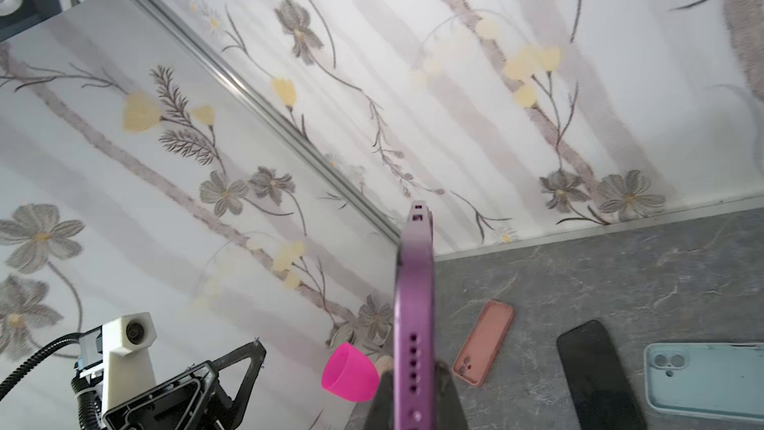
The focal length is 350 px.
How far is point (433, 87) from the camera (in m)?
0.635
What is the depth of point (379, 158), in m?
0.841
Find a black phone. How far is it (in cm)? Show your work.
Pixel: (608, 412)
Edges: (570, 393), (625, 376)
Apparent span = √((625 - 570)² + (393 - 376)²) = 58 px
Real span ≈ 7.3 cm
Distance from the camera = focal length × real span / apparent span = 350 × 7.3 / 58 = 44.1 cm
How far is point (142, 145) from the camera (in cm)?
71.7
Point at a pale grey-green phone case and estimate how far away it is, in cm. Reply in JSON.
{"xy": [752, 381], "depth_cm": 36.0}
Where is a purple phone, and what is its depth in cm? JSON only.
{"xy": [406, 358], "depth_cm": 7.0}
